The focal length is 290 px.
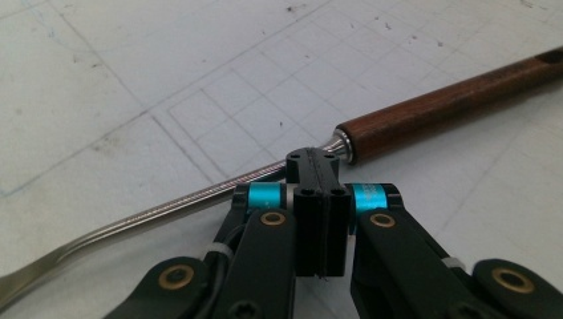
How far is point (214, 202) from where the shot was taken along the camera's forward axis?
111mm

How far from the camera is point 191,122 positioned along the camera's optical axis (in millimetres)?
131

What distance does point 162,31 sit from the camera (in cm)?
16.5

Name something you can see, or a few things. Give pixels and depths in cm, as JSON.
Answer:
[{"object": "thin steel shaft", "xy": [186, 198], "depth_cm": 11.1}, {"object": "wooden handle", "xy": [452, 106], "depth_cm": 12.3}]

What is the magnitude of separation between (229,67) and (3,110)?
0.108 meters

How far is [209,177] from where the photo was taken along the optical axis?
4.58 inches

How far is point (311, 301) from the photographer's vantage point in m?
0.090

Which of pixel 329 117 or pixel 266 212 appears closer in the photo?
pixel 266 212

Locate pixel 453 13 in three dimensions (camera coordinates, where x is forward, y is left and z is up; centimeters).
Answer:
(17.3, -10.4, 8.8)

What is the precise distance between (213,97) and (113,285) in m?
0.087

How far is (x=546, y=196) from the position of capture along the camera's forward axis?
0.365 ft

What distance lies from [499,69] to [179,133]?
15.1 cm

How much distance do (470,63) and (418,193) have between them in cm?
8.8

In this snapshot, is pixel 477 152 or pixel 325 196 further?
pixel 477 152

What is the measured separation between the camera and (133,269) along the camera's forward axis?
98 millimetres

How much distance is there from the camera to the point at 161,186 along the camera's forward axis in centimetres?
11.4

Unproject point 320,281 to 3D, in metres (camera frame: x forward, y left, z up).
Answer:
(0.086, -0.012, -0.036)
